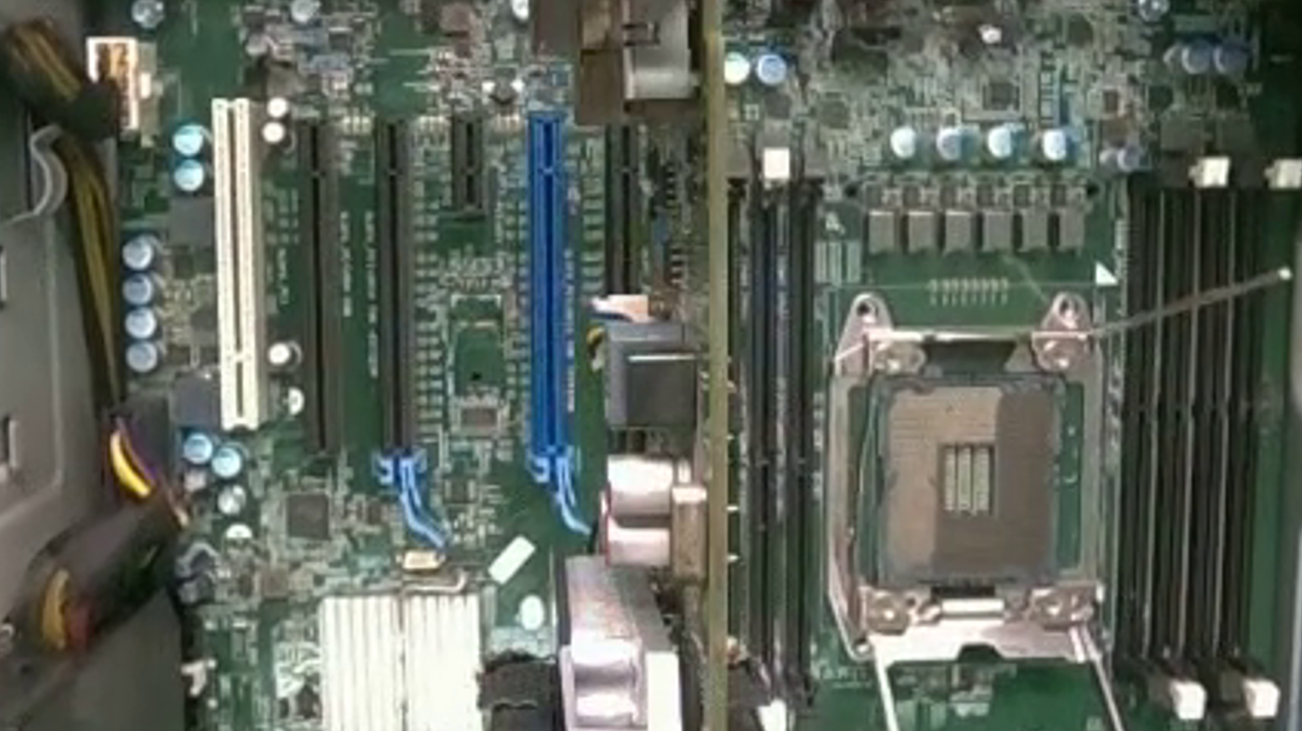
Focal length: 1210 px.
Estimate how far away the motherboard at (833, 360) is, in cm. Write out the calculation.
Actual size ~ 31.6 cm
Edge pixels: (131, 345), (1283, 370)
Apparent size = sqrt((1283 - 131)**2 + (370 - 345)**2) = 1152 px
Depth = focal length * actual size / apparent size = 1210 * 31.6 / 1152 = 33.2 cm
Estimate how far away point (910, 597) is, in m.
0.34
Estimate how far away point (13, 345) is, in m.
0.28
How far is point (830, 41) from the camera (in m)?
0.33
